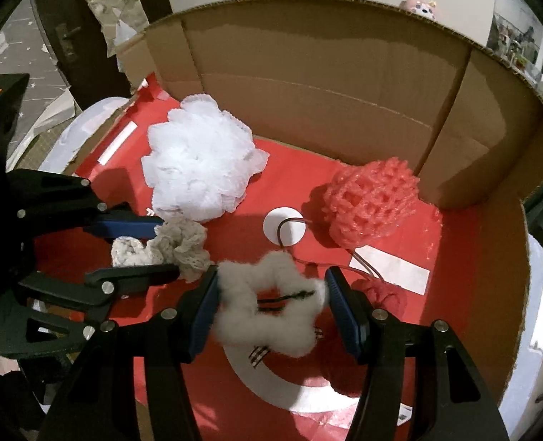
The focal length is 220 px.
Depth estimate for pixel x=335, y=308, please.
97 millimeters.
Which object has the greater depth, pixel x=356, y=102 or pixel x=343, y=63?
That's pixel x=356, y=102.
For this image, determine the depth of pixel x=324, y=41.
The depth is 101 millimeters.
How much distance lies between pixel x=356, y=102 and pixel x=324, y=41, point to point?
Around 48 millimeters.
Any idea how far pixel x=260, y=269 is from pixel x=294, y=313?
That's roughly 31 millimeters.
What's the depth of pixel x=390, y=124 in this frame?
127 millimeters or so.
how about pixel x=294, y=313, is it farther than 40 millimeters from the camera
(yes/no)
Yes
